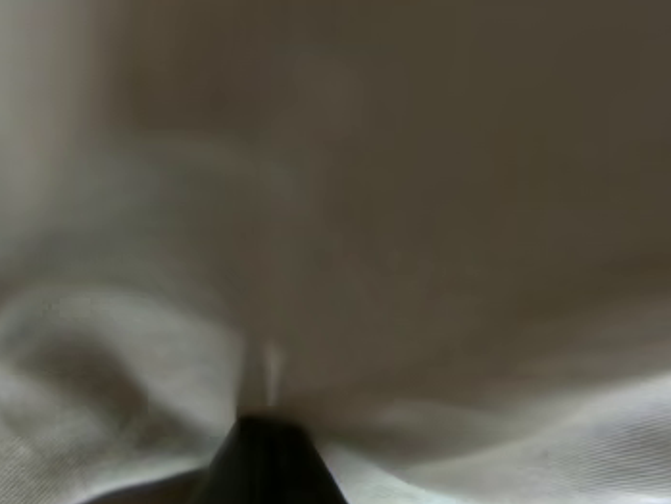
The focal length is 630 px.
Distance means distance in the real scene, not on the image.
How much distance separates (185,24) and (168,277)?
0.038 m

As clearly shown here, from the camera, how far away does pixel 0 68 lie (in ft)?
0.271

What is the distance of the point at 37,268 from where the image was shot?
9.7 cm

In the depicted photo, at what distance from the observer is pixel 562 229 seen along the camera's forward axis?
85mm

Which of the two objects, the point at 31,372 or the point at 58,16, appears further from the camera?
the point at 31,372

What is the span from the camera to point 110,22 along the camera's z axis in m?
0.079

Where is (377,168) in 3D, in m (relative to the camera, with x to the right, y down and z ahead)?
(0.005, -0.011, 0.084)

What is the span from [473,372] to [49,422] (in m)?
0.073

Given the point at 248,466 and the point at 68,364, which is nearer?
the point at 248,466

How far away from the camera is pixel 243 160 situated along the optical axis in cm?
8.7

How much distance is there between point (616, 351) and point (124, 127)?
3.04 inches

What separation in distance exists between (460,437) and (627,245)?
3.9 centimetres

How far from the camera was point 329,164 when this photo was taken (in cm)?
8.5

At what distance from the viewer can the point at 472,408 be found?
0.329 ft

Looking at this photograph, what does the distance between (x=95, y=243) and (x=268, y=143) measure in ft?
0.106

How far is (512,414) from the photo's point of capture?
0.101 meters

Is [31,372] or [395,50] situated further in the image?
[31,372]

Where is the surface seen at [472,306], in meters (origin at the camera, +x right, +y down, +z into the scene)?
(0.019, 0.008, 0.092)

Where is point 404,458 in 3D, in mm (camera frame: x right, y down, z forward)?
(11, 34, 104)

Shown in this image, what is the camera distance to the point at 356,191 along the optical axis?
8.6 cm
